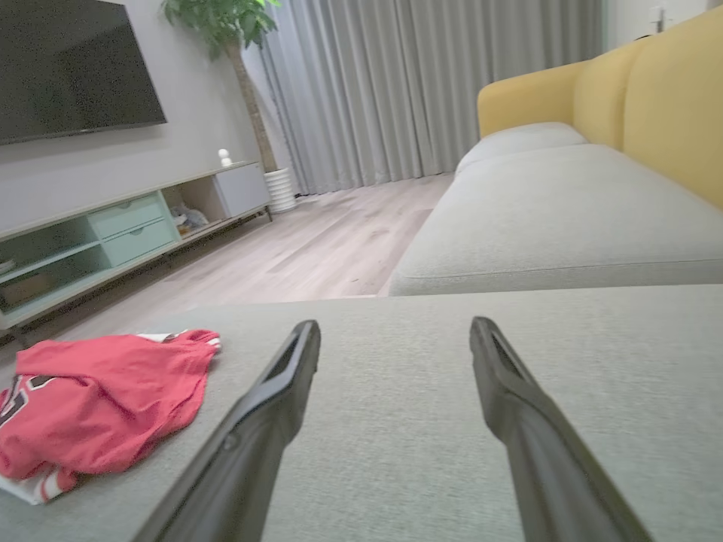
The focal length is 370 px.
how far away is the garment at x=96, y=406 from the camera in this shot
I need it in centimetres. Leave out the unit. 30.0
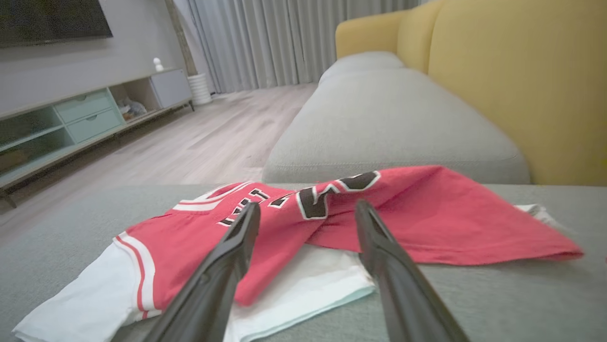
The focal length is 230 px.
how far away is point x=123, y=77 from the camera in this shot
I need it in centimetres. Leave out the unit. 229.5
